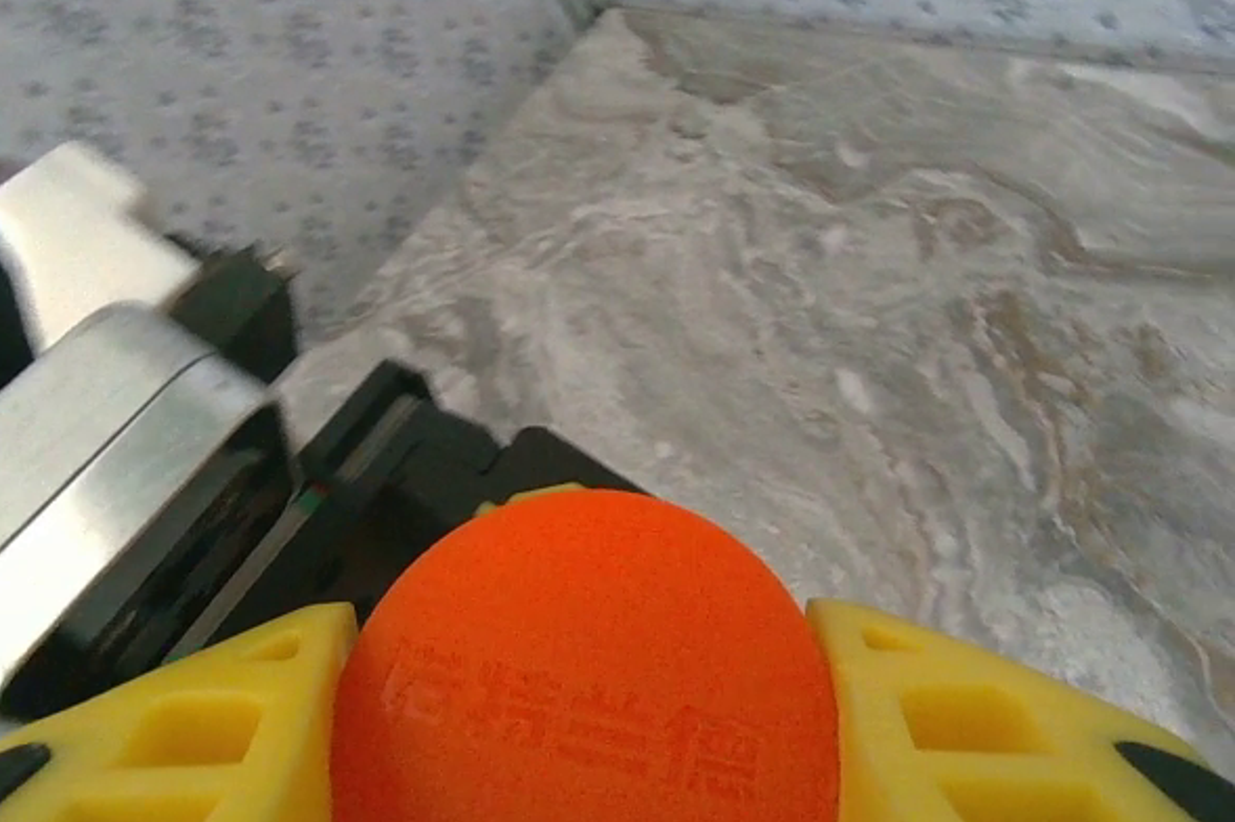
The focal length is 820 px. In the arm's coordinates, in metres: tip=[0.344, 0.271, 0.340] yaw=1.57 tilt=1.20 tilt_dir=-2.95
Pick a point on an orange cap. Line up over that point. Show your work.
Orange cap: pixel (586, 678)
Spot straight below the gripper: (576, 652)
Gap right in the picture ≈ 0.008 m
Gap up in the picture ≈ -0.008 m
Picture right, in the arm's axes = (cos(yaw), sin(yaw)) = (cos(1.57), sin(1.57)) = (0.001, 1.000)
Picture up, in the arm's axes = (-sin(yaw), cos(yaw)) = (-1.000, 0.001)
Move = gap right × picture right + gap up × picture up = 0.008 × (0.001, 1.000) + (-0.008) × (-1.000, 0.001) = (0.008, 0.008) m
New position = tip + move = (0.344, 0.271) + (0.008, 0.008) = (0.352, 0.279) m
Distance to move = √(0.008² + 0.008²) = 0.011 m
Lined up already (within 0.02 m)? 0.011 < 0.02, so yes
